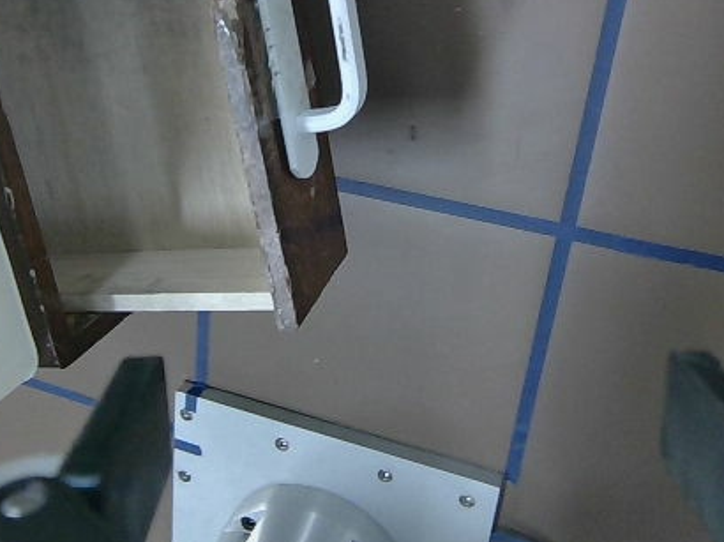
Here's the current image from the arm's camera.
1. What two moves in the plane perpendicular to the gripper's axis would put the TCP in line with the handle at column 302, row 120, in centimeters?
left 3.7 cm and up 2.1 cm
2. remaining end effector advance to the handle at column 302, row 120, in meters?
approximately 0.186 m
